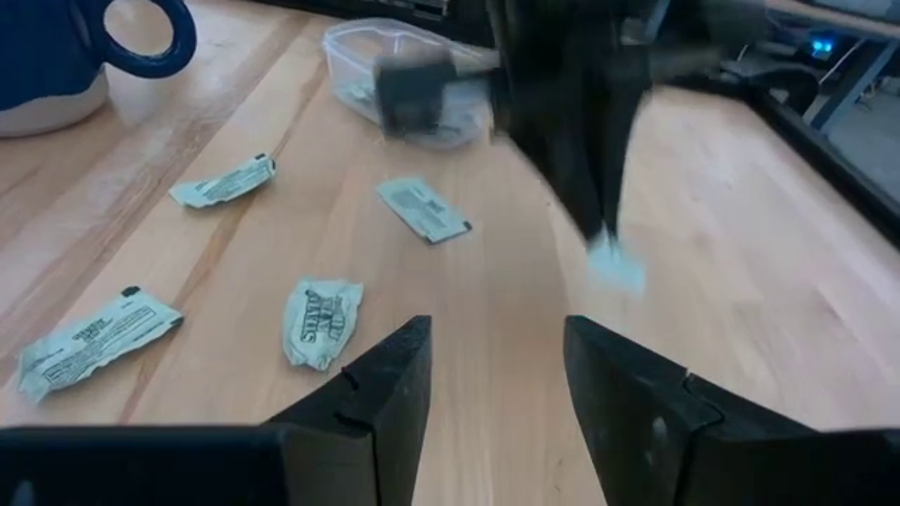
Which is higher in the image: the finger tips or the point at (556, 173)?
the point at (556, 173)

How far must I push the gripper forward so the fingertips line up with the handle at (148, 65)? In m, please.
0.237

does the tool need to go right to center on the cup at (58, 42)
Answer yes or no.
no

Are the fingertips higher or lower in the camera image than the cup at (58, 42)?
lower

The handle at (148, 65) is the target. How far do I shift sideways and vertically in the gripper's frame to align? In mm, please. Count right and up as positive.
-218, 69

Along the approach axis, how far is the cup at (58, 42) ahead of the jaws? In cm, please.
19.0

